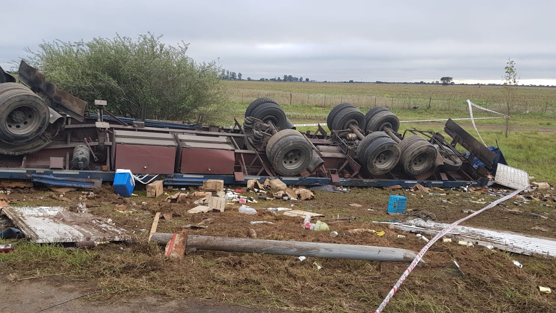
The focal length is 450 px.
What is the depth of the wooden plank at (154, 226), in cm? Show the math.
Edges: (158, 212), (150, 240)
Physical span ≈ 40.4 cm
Span in the image = √((158 − 150)² + (240 − 212)²) = 29 px
Depth = focal length × physical span ÷ span in the image = 450 × 40.4 ÷ 29 = 626.9 cm
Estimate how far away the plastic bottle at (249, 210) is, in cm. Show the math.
Edges: (238, 208), (257, 212)
Physical span ≈ 33.2 cm
Span in the image = √((257 − 238)² + (212 − 208)²) = 19 px
Depth = focal length × physical span ÷ span in the image = 450 × 33.2 ÷ 19 = 786.3 cm
